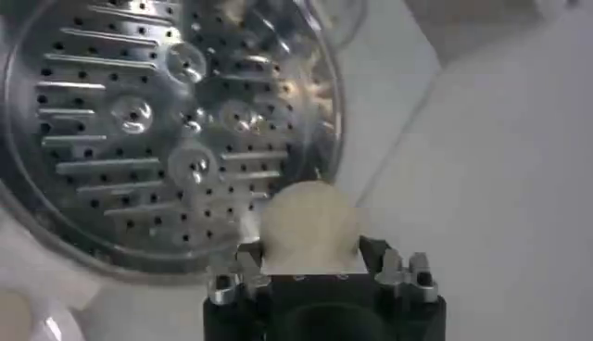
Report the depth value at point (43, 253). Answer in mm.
approx. 212mm

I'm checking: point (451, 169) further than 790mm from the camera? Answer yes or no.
no

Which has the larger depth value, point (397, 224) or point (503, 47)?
point (503, 47)

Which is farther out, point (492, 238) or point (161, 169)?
point (492, 238)

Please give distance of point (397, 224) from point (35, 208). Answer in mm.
approx. 477mm

